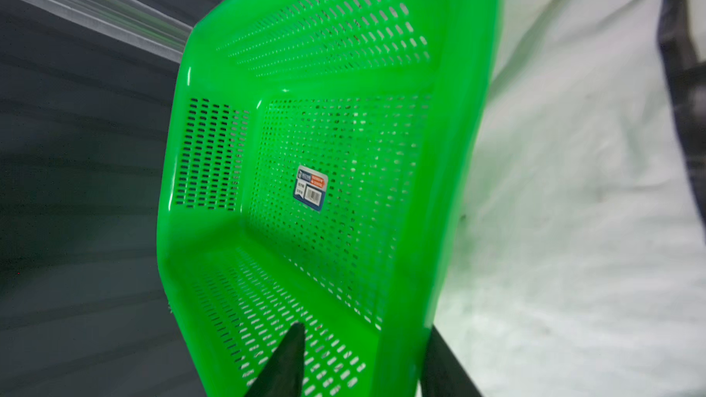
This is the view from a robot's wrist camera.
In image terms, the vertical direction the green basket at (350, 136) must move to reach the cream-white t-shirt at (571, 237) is down.
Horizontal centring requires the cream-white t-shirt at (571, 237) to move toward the left.
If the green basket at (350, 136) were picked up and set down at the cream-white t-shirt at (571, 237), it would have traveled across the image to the right.
